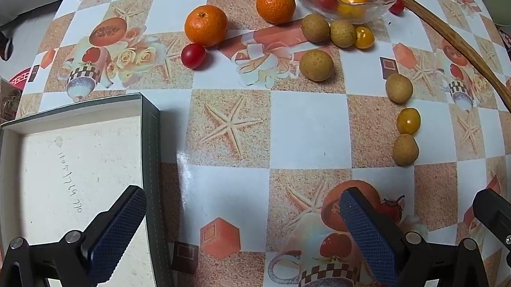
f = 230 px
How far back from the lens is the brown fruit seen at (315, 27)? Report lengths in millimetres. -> Roughly 183 millimetres from the viewpoint.
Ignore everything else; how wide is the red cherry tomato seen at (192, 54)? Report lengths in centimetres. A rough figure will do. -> 2 centimetres, roughly.
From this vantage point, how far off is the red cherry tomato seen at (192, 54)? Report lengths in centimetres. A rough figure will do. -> Approximately 19 centimetres.
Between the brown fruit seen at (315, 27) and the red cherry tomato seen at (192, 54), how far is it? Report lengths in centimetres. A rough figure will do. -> Around 11 centimetres, point to point.
